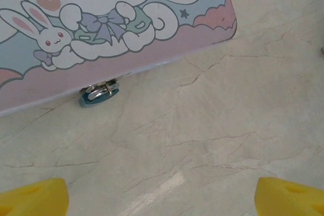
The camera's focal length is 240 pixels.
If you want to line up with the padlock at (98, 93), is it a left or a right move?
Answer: left
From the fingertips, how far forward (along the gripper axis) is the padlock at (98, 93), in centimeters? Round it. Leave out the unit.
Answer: 7
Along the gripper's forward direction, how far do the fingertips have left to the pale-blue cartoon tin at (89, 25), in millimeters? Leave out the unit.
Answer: 48
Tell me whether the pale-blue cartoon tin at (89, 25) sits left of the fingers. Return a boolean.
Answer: true
